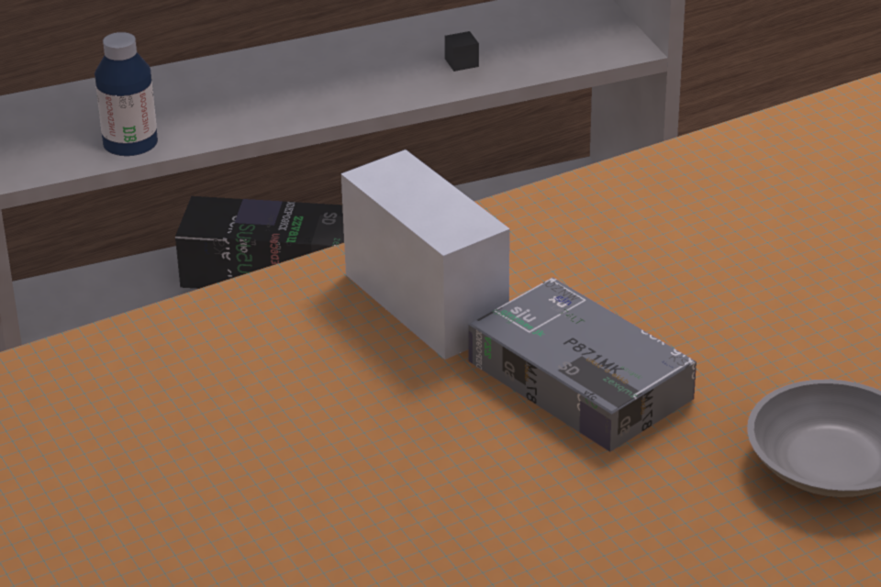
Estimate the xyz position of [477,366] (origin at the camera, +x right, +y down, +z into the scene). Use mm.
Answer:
(18, 35, 1073)

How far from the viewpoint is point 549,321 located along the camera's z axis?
3.492 ft

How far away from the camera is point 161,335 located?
110.0 cm

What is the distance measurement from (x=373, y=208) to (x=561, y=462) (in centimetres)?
16.4

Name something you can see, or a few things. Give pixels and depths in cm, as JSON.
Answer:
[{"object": "block", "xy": [423, 249], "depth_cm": 105.9}, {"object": "box", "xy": [582, 363], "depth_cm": 103.7}]

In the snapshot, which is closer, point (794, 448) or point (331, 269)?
point (794, 448)

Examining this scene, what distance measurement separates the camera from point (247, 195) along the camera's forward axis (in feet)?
8.236

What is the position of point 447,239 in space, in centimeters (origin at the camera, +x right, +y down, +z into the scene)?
(0.3, -2.5, 105.6)

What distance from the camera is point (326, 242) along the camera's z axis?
228.5 centimetres

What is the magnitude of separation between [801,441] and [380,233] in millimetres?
229

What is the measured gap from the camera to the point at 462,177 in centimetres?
253.5

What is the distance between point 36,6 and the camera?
2.883 metres

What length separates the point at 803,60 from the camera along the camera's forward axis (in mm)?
2742

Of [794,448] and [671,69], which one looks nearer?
[794,448]

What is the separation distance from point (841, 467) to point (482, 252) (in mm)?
196

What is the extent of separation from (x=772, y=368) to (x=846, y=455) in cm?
7.5

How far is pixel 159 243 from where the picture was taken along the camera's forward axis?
2.434 meters

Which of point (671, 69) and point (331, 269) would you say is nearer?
point (331, 269)
